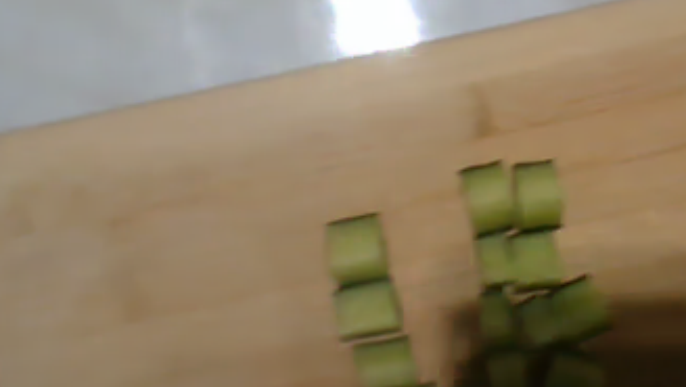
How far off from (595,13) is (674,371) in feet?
0.444

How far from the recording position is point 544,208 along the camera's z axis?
1.116 feet

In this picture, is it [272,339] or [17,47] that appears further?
[17,47]

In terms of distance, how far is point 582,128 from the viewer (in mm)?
341

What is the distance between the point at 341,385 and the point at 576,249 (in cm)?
10.0

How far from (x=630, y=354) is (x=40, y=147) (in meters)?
0.228

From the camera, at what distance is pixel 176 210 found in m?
0.352

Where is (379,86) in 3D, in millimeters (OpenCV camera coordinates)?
(13, -39, 347)

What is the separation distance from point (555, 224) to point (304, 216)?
9.2cm

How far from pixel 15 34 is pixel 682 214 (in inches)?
10.23

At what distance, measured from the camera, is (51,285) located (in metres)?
0.356

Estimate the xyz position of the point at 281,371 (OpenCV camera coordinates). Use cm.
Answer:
(-2.2, 6.5, 35.1)

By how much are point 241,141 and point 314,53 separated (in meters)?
0.047

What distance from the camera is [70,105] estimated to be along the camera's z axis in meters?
0.374

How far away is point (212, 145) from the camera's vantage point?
1.151ft

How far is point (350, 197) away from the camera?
34.8 cm

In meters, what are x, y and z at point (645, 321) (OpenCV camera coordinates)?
(0.112, 0.047, 0.342)

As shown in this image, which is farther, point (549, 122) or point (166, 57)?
point (166, 57)

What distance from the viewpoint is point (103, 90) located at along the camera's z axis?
0.373m

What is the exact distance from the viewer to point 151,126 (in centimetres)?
35.2
